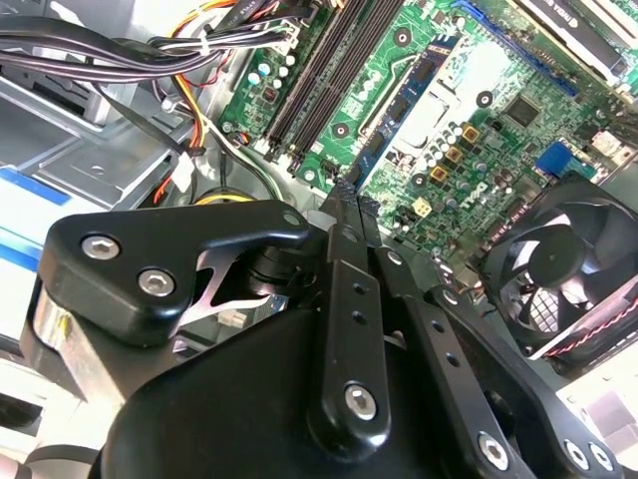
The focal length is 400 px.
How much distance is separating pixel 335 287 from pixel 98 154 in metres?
0.165

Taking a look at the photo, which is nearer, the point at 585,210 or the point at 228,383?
the point at 228,383

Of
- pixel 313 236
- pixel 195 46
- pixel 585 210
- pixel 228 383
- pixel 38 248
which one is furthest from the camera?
pixel 585 210

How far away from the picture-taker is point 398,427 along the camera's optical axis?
70mm

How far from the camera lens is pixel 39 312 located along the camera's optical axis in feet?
0.256

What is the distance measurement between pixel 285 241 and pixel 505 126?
25.1 centimetres

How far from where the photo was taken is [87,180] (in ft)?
0.577

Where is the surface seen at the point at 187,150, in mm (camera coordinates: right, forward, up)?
(-89, 272, 60)

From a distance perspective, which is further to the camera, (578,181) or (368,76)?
(368,76)

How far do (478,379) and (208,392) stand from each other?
0.071 m

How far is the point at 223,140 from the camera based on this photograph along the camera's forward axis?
29.1 cm

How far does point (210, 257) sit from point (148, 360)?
28 millimetres

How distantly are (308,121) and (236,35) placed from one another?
8.9cm

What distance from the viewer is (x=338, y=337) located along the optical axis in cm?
7.4

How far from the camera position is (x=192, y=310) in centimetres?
9.1

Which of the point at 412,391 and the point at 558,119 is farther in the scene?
the point at 558,119

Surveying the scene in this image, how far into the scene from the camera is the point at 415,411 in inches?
2.96

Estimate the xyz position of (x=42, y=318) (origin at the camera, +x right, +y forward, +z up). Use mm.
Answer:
(-55, 78, -16)

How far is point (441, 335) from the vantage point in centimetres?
8.9

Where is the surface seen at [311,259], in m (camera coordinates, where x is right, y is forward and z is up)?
(-0.002, 0.113, -0.006)

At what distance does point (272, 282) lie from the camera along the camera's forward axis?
11.0 centimetres

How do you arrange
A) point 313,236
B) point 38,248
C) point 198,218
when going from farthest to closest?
1. point 38,248
2. point 313,236
3. point 198,218

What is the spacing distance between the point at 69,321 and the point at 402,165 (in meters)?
0.268
